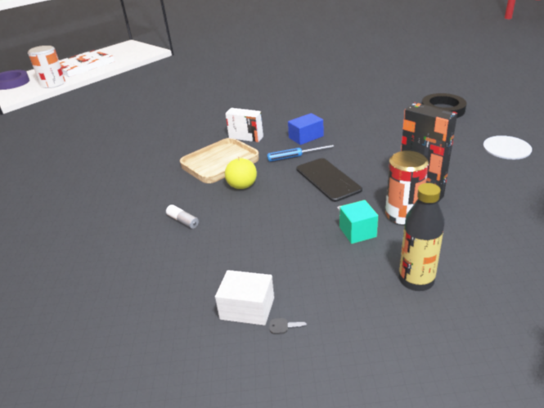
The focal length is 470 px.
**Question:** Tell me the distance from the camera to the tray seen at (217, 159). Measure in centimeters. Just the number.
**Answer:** 109.3

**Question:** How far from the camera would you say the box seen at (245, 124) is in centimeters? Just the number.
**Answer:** 114.1

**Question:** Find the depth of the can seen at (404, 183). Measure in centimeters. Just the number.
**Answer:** 79.8

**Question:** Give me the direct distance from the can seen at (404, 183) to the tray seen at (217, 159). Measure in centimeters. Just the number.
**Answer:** 46.3

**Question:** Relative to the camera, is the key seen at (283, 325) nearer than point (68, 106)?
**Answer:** Yes.

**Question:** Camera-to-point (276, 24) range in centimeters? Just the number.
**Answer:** 201.5

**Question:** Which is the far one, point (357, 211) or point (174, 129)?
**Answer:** point (174, 129)

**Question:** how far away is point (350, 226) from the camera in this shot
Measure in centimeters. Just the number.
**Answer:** 80.3

